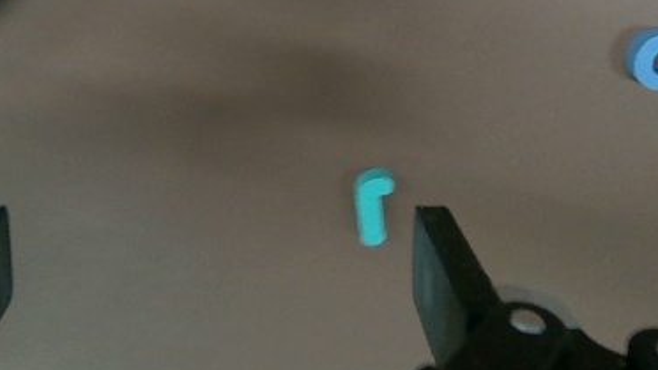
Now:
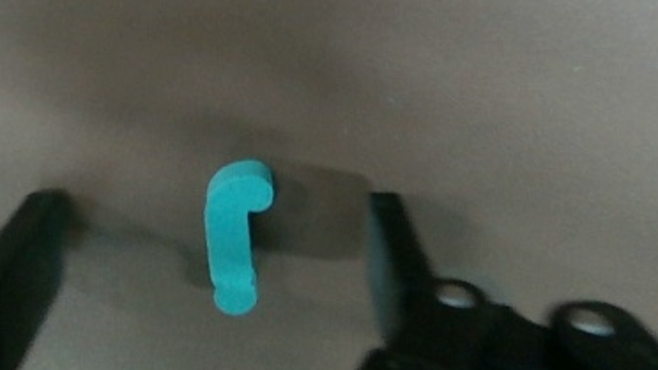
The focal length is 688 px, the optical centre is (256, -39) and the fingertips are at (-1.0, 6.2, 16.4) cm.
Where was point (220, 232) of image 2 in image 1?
[364, 205]
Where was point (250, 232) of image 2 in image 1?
[381, 205]
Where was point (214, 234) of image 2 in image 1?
[361, 206]
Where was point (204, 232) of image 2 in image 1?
[356, 204]
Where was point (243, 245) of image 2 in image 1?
[376, 211]
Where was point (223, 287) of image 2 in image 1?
[365, 232]
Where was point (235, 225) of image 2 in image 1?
[373, 202]
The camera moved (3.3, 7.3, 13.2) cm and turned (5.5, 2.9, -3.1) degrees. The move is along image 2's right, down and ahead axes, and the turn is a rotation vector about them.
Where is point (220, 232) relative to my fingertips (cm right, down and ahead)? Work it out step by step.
Match in image 1: (364, 205)
Lens distortion: small
Corrected for the turn = (364, 205) rotated by (-5.5, -2.9, 3.1) degrees = (317, 285)
Disparity in x = 317 − 220 = 97 px
Pixels from centre = 317 − 256 = 61 px
Depth = (focal length × move right − pixels from centre × move ahead) ÷ disparity = (688 × 3.3 − 61 × 13.2) ÷ 97 = (2270.4 − 805.2) ÷ 97 = 1465.2 ÷ 97 = 15.1 cm
Right of the camera = (x − centre x) × depth ÷ focal length = (220 − 256) × 15.1 ÷ 688 = -0.8 cm
Down from the camera = (y − centre y) × depth ÷ focal length = (232 − (-39)) × 15.1 ÷ 688 = 5.9 cm
From the fingertips = (right, down, depth) − fingertips = (-0.8, 5.9, 15.1) − (-1.0, 6.2, 16.4) = (0.2, -0.3, -1.3) cm
Between the fingers? yes
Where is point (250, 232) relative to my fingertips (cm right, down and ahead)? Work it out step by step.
Match in image 1: (381, 205)
Lens distortion: small
Corrected for the turn = (381, 205) rotated by (-5.5, -2.9, 3.1) degrees = (334, 286)
Disparity in x = 334 − 250 = 84 px
Pixels from centre = 334 − 256 = 78 px
Depth = (focal length × move right − pixels from centre × move ahead) ÷ disparity = (688 × 3.3 − 78 × 13.2) ÷ 84 = (2270.4 − 1029.6) ÷ 84 = 1240.8 ÷ 84 = 14.8 cm
Right of the camera = (x − centre x) × depth ÷ focal length = (250 − 256) × 14.8 ÷ 688 = -0.1 cm
Down from the camera = (y − centre y) × depth ÷ focal length = (232 − (-39)) × 14.8 ÷ 688 = 5.8 cm
From the fingertips = (right, down, depth) − fingertips = (-0.1, 5.8, 14.8) − (-1.0, 6.2, 16.4) = (0.9, -0.4, -1.6) cm
Between the fingers? yes
